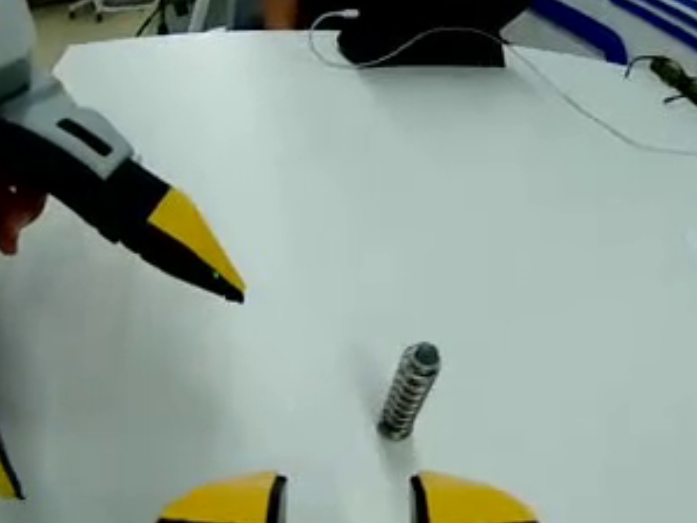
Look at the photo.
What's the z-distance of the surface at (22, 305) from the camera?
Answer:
23.1 cm
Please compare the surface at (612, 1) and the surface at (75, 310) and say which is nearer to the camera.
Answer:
the surface at (75, 310)
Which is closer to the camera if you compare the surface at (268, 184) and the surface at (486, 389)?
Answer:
the surface at (486, 389)
